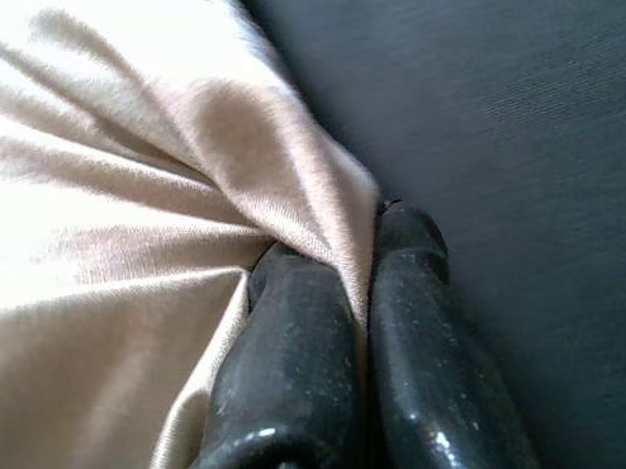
Q1. What's the camera depth reading for the point at 615,255?
A1. 7 inches

Q2. Check which of the beige cloth at 159,211 and the point at 565,317 is farther from the camera.
A2. The point at 565,317

Q3. How far off is the point at 496,55 from whoever took this picture?
A3. 7 inches

